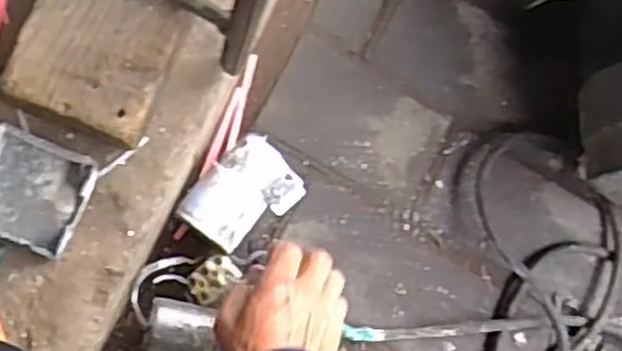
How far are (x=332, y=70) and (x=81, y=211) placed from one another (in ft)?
1.13

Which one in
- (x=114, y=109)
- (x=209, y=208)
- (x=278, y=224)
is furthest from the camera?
(x=278, y=224)

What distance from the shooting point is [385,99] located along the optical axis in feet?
2.67

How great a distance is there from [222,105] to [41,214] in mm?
283

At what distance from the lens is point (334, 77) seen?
803 millimetres

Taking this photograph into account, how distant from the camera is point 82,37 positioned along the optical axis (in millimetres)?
504

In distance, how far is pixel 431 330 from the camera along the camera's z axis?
2.532 feet

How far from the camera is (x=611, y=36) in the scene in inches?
32.87

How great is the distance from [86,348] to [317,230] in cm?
29.8

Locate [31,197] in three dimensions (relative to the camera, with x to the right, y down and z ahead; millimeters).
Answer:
(-202, 16, 542)

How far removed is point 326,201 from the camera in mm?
789

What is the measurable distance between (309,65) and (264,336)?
1.071 ft

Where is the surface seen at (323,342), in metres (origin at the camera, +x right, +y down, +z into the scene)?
(0.009, 0.129, 0.594)

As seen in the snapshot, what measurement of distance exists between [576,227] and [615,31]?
0.21 m

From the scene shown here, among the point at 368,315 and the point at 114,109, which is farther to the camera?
the point at 368,315

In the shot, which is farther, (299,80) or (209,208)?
(299,80)

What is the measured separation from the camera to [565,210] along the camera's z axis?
847 millimetres

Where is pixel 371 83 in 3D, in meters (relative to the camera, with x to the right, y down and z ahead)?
(0.061, -0.096, 0.811)

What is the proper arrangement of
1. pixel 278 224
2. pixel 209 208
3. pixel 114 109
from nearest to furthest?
1. pixel 114 109
2. pixel 209 208
3. pixel 278 224

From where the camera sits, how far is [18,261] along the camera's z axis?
21.35 inches

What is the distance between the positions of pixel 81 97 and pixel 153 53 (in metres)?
0.06

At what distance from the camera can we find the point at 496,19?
856 mm

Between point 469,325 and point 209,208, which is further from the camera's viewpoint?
point 469,325
